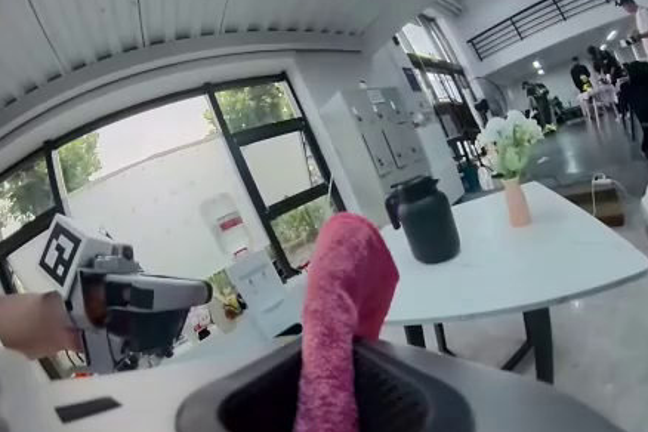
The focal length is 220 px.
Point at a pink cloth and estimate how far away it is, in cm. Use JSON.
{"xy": [354, 274], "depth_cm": 10.2}
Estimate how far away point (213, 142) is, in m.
2.040
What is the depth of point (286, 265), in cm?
219.6
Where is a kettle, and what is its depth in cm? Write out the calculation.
Location: (416, 207)
Edges: (404, 229), (450, 209)
Size in the image = sqrt((450 - 404)**2 + (229 - 209)**2) = 50 px
True size ~ 12.5 cm
Distance from the camera = focal length * true size / size in the image = 220 * 12.5 / 50 = 55.0 cm
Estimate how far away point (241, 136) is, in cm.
213.0
